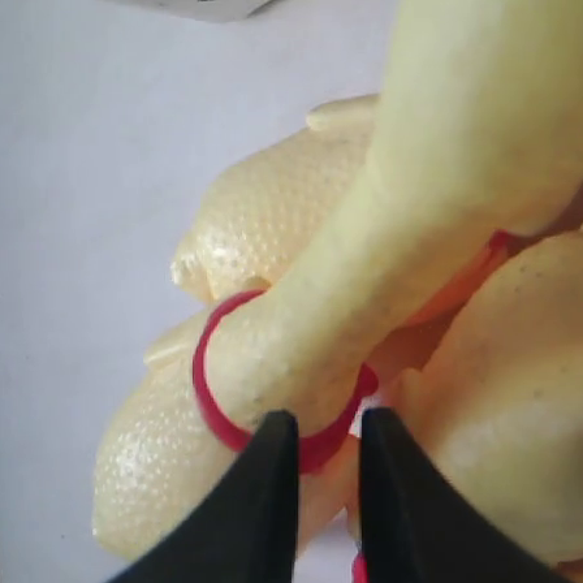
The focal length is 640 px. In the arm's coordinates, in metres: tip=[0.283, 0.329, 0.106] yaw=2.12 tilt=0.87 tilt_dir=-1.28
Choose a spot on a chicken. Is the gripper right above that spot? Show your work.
Chicken: pixel (501, 156)
Where the gripper would land: (481, 399)
Offset right in the image ≈ 0.038 m
Offset up in the image ≈ 0.054 m
Image right, in the arm's axes = (cos(yaw), sin(yaw)) = (cos(2.12), sin(2.12)) = (-0.522, 0.853)
Image up, in the arm's axes = (-sin(yaw), cos(yaw)) = (-0.853, -0.522)
Move = offset right * image right + offset up * image up = 0.038 * (-0.522, 0.853) + 0.054 * (-0.853, -0.522) = (-0.066, 0.004) m
New position = tip + move = (0.283, 0.329) + (-0.066, 0.004) = (0.217, 0.333) m
Distance to move = sqrt((-0.066)^2 + 0.004^2) = 0.066 m
Lined up (within 0.02 m)? 0.066 >= 0.02, so no
